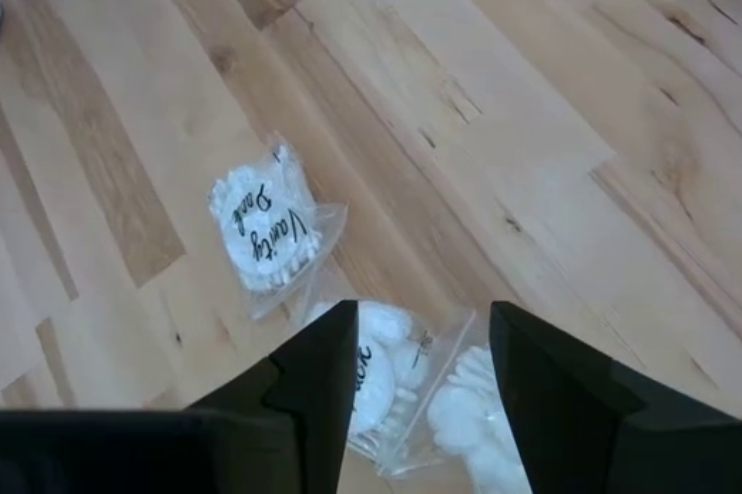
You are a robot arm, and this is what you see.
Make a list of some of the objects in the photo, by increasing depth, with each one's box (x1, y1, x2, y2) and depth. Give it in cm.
clear plastic bag: [296, 272, 476, 478], 24.7 cm
clear plastic bag: [209, 137, 348, 319], 28.0 cm

